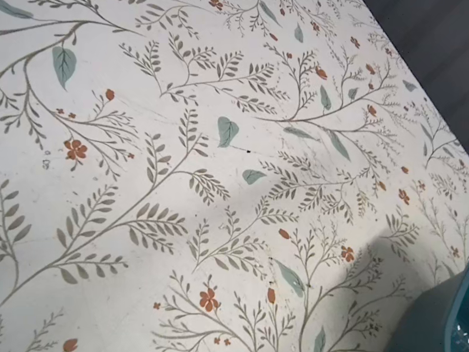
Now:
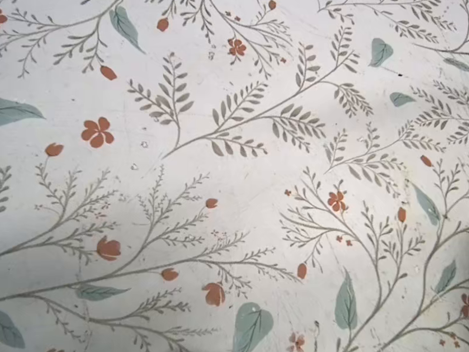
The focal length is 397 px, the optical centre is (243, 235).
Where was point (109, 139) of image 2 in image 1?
out of view
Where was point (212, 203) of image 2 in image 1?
[71, 345]
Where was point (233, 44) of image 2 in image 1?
[71, 146]
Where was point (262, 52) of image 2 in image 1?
[106, 151]
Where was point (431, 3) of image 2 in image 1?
[264, 75]
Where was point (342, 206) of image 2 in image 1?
[215, 304]
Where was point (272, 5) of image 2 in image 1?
[110, 95]
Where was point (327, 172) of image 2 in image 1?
[194, 270]
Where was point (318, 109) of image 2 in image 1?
[176, 203]
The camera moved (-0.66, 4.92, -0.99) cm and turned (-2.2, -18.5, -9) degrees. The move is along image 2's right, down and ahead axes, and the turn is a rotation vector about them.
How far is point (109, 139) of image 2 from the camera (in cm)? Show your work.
Same point in image 1: out of view, so can't triangulate
Depth: about 21.1 cm
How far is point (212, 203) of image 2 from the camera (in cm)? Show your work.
Same point in image 1: (71, 345)
Lens distortion: small, but non-square pixels can throw off triangulation
Depth: about 21.8 cm
